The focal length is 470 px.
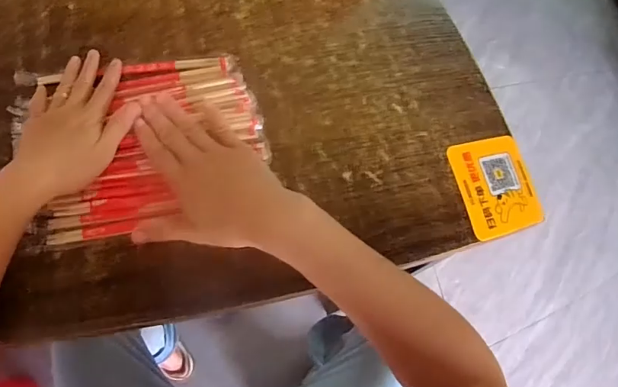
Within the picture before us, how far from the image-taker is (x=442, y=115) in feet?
1.566

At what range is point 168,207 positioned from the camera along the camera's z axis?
37.5 cm

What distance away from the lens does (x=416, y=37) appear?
1.696ft

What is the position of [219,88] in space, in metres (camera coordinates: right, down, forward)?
(-0.081, -0.098, 0.422)

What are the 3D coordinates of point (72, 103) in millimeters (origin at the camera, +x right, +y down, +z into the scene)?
(-203, -79, 365)

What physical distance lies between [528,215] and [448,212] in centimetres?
10.5

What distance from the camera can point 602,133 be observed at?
1450 mm

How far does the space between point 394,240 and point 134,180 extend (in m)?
0.229

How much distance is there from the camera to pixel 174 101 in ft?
1.290

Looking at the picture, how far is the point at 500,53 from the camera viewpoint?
1.470 m

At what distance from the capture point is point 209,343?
1.054m

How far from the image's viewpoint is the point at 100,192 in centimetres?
36.5

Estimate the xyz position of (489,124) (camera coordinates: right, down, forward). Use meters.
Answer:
(0.203, -0.072, 0.488)

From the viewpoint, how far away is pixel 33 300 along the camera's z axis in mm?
328
